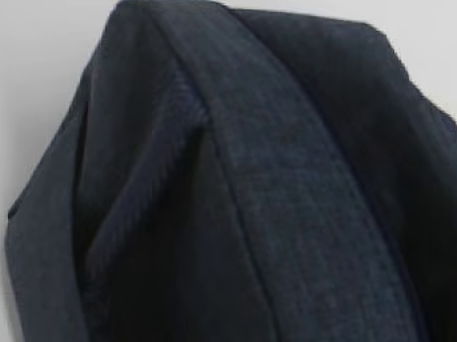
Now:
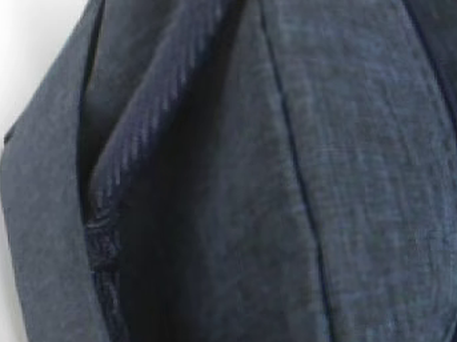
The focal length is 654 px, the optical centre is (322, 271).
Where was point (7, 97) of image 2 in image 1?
[13, 142]
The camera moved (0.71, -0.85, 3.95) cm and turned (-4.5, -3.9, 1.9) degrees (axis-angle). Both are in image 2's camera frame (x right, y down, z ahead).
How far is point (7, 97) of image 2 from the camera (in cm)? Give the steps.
Same point in image 1: (13, 142)
Lens distortion: small
With the camera's turn undone = (13, 142) rotated by (4.5, 3.9, -1.9) degrees = (56, 102)
Disparity in x = 56 − 7 = 49 px
Pixels from centre = 56 − 322 = -266 px
Depth = (focal length × move right − pixels from centre × move ahead) / disparity = (654 × 0.71 − (-266) × 3.95) / 49 = (464.34 − (-1050.7)) / 49 = 1515.04 / 49 = 30.9 cm
